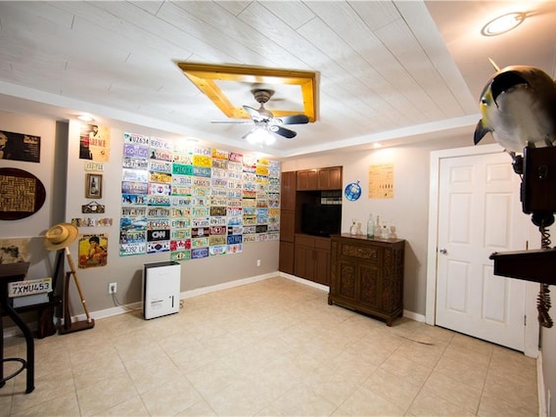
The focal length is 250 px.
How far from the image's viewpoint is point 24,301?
2481 millimetres

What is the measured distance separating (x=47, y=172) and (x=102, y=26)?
2147mm

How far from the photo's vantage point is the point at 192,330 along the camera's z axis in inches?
110

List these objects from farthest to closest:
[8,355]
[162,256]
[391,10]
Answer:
[162,256], [8,355], [391,10]

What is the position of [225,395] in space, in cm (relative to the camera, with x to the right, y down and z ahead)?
(-39, 139, 186)

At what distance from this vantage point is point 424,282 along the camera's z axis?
332 centimetres

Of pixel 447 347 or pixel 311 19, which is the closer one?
pixel 311 19

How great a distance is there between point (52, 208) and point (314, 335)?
3332 mm

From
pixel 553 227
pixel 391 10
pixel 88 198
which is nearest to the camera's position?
pixel 391 10

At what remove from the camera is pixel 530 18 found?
129 cm

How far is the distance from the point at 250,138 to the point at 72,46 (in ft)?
4.95

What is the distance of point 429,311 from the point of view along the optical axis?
3242 mm

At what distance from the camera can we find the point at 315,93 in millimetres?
2238

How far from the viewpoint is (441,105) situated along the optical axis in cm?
250

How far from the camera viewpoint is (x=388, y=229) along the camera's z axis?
144 inches

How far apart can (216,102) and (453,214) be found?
2.97m

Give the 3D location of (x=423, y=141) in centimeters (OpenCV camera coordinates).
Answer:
(188, -87, 337)

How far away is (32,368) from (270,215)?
3.73m

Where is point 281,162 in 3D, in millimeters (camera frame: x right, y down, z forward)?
(58, -946, 5145)

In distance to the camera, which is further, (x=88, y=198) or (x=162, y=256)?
(x=162, y=256)

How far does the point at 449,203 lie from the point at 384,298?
1392 millimetres

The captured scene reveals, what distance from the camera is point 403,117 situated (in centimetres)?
289
